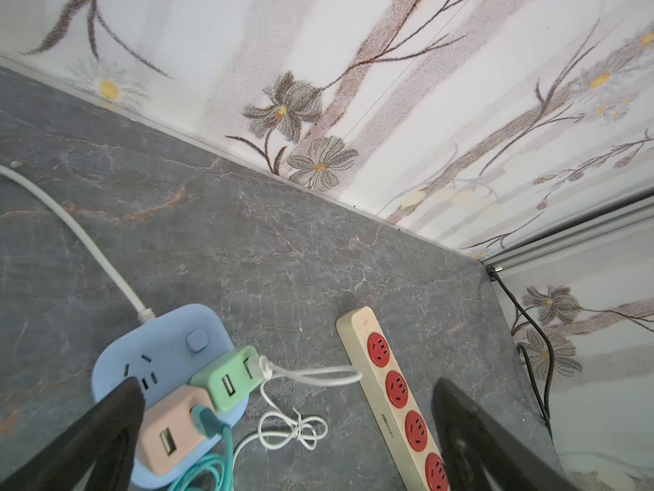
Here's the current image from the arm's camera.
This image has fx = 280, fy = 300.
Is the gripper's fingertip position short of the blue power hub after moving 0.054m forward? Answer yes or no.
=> Yes.
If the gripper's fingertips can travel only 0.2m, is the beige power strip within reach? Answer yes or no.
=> No.
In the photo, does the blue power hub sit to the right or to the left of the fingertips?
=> Left.
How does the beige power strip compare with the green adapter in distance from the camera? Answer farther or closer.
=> Farther.
